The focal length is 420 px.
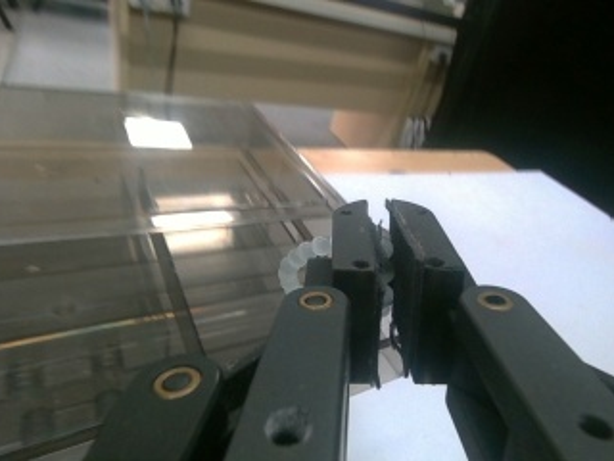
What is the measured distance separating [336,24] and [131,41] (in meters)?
0.685

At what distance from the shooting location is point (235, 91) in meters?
1.548

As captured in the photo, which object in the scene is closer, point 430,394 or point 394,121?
point 430,394

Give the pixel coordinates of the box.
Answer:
(71, 239)

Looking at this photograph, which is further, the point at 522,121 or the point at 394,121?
the point at 394,121

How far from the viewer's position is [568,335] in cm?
31.7

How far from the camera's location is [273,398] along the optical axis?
53 millimetres

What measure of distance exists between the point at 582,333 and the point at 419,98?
1.589 m

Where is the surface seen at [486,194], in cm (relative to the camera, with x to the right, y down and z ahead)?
(22.1, -4.4, 49.8)

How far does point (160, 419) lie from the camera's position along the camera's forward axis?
5.3 cm

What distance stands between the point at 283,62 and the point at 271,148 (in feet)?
4.609

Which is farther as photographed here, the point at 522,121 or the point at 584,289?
the point at 522,121

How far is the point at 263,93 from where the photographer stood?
5.191 feet

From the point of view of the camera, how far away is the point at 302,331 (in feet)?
0.215

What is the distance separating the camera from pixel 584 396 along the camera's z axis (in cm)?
4.9

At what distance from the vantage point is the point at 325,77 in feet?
5.277

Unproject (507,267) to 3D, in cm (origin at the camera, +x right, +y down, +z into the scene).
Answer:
(18.7, 3.5, 37.6)

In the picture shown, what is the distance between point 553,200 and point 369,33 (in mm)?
1223
